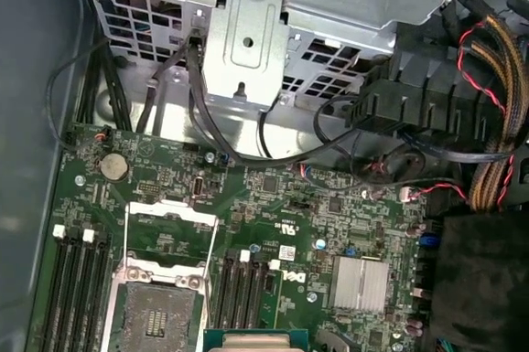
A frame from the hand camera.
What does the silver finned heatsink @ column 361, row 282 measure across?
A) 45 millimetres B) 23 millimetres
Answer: A
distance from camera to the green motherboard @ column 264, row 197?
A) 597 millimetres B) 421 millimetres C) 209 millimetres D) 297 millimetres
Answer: D
